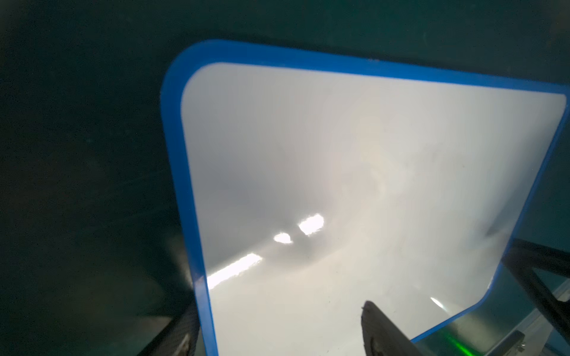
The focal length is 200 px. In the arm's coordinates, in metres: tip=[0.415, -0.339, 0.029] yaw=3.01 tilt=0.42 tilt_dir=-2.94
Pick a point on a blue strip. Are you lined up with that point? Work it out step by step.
Blue strip: pixel (214, 51)
Spot straight below the gripper: (273, 280)
Gap right in the picture ≈ -0.019 m
Gap up in the picture ≈ 0.096 m
Picture right, in the arm's axes = (cos(yaw), sin(yaw)) = (cos(3.01), sin(3.01)) = (-0.991, 0.131)
Picture up, in the arm's axes = (-sin(yaw), cos(yaw)) = (-0.131, -0.991)
Move = gap right * picture right + gap up * picture up = -0.019 * (-0.991, 0.131) + 0.096 * (-0.131, -0.991) = (0.006, -0.098) m
Target = tip + move = (0.415, -0.339) + (0.006, -0.098) = (0.421, -0.437) m
Distance to move = sqrt(0.006^2 + (-0.098)^2) = 0.098 m
Lined up (within 0.02 m)? 0.098 >= 0.02, so no
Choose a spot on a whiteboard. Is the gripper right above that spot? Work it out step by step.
Whiteboard: pixel (355, 173)
Spot straight below the gripper: (273, 280)
Gap right in the picture ≈ 0.042 m
Gap up in the picture ≈ 0.051 m
Picture right, in the arm's axes = (cos(yaw), sin(yaw)) = (cos(3.01), sin(3.01)) = (-0.991, 0.131)
Picture up, in the arm's axes = (-sin(yaw), cos(yaw)) = (-0.131, -0.991)
Move = gap right * picture right + gap up * picture up = 0.042 * (-0.991, 0.131) + 0.051 * (-0.131, -0.991) = (-0.048, -0.045) m
Target = tip + move = (0.415, -0.339) + (-0.048, -0.045) = (0.367, -0.384) m
Distance to move = sqrt((-0.048)^2 + (-0.045)^2) = 0.066 m
Lined up (within 0.02 m)? 0.066 >= 0.02, so no
